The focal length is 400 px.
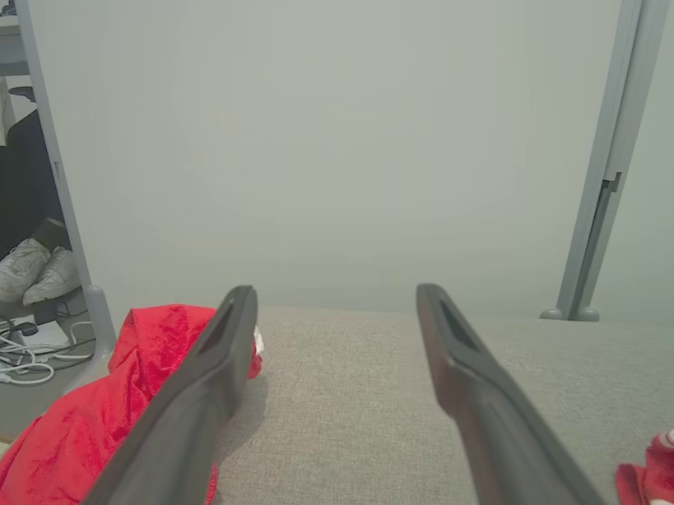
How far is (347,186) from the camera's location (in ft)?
2.388

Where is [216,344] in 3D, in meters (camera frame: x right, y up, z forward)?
(-0.025, -0.019, 0.084)

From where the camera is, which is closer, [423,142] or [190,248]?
[423,142]

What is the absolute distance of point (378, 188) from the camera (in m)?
0.723

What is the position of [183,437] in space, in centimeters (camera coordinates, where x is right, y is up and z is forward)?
(-2.4, -3.0, 6.4)

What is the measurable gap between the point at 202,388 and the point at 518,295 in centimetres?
78.4

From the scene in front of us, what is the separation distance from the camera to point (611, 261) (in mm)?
724

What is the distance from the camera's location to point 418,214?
0.729m

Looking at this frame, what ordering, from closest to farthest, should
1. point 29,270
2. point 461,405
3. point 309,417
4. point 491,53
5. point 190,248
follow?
point 461,405
point 309,417
point 491,53
point 190,248
point 29,270

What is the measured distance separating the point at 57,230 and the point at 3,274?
0.226m

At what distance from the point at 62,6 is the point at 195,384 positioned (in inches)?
34.13

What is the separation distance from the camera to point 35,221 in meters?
1.410

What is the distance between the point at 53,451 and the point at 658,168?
34.36 inches

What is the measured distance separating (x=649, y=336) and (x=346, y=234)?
0.484 metres

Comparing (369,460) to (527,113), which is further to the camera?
(527,113)

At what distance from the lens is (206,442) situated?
0.225ft

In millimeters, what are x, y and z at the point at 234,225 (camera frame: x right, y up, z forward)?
(-195, 51, 781)

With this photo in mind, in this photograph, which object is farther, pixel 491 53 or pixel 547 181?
pixel 547 181

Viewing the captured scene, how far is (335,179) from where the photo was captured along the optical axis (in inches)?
28.59

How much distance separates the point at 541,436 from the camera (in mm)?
62

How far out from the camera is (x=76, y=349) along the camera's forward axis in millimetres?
1080

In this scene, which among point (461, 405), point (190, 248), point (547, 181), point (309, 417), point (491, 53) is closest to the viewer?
point (461, 405)

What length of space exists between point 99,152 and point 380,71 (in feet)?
1.757
